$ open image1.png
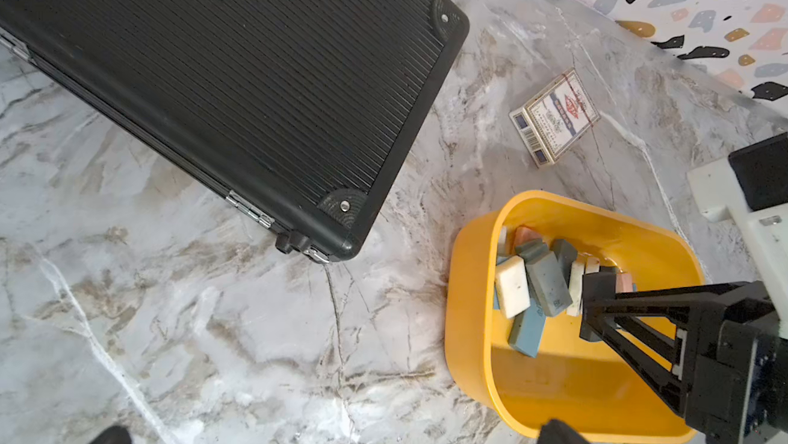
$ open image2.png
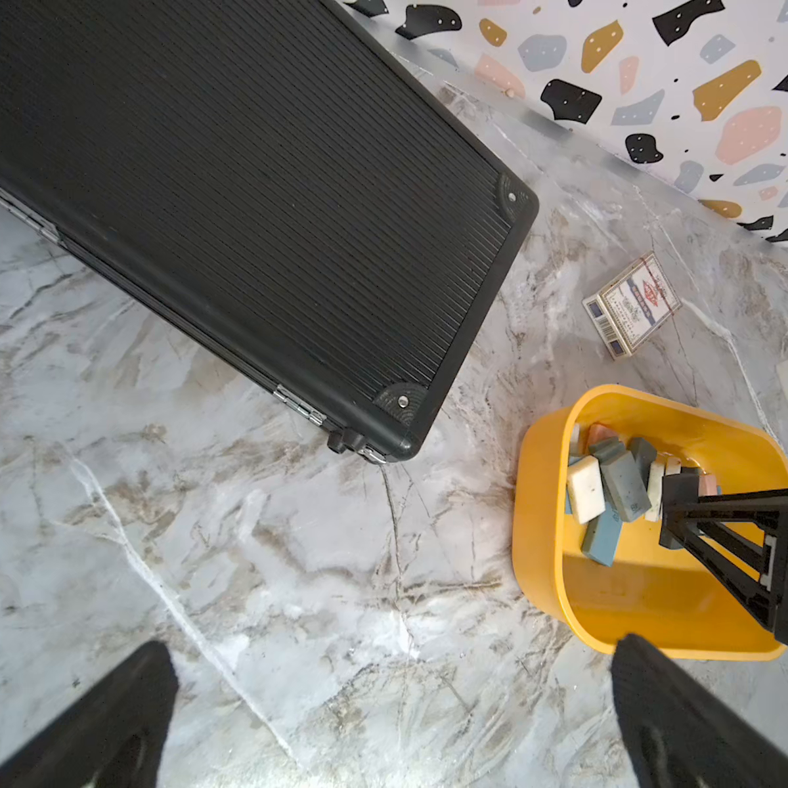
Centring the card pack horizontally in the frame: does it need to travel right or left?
left
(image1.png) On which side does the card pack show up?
right
